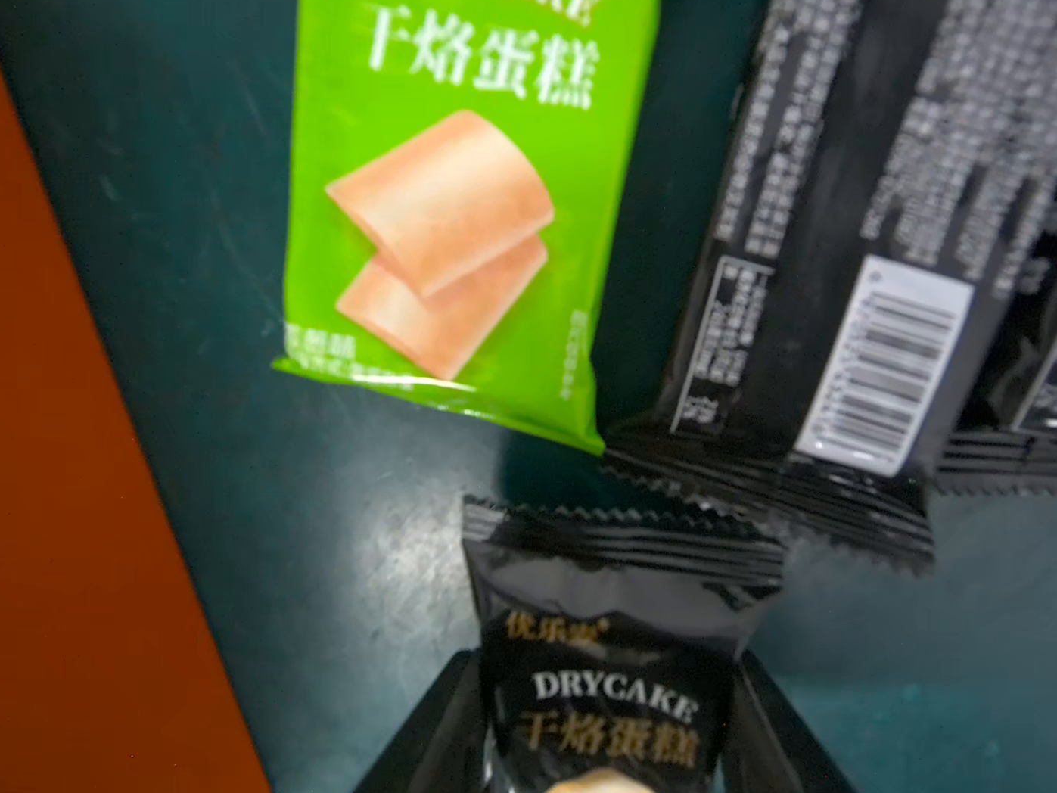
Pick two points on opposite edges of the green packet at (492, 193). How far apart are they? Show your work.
True size ~ 4.4 cm
Edge pixels: (291, 181), (619, 202)
Apparent size = sqrt((619 - 291)**2 + (202 - 181)**2) = 329 px
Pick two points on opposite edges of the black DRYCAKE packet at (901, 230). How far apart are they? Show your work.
True size ~ 4.0 cm
Edge pixels: (727, 164), (1018, 275)
Apparent size = sqrt((1018 - 727)**2 + (275 - 164)**2) = 311 px
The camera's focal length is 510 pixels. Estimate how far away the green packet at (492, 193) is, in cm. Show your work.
Depth = focal length * true size / apparent size = 510 * 4.4 / 329 = 6.8 cm
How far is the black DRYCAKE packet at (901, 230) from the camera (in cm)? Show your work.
Depth = focal length * true size / apparent size = 510 * 4.0 / 311 = 6.6 cm
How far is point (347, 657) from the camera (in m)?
0.105
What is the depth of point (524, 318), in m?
0.072
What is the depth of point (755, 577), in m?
0.077
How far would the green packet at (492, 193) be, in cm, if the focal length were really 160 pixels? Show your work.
Depth = focal length * true size / apparent size = 160 * 4.4 / 329 = 2.1 cm
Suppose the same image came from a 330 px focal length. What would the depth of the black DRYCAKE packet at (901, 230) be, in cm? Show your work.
Depth = focal length * true size / apparent size = 330 * 4.0 / 311 = 4.2 cm
